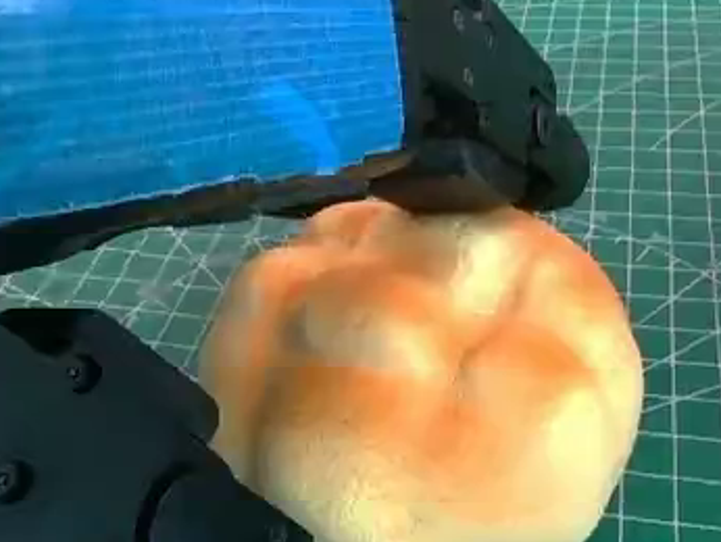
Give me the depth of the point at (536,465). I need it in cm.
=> 11.4 cm
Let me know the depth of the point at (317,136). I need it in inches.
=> 3.1 in
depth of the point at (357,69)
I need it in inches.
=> 3.3 in
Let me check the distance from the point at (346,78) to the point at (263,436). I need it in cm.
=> 6.0 cm
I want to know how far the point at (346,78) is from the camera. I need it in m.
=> 0.082 m
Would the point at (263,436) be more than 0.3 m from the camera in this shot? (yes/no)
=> no
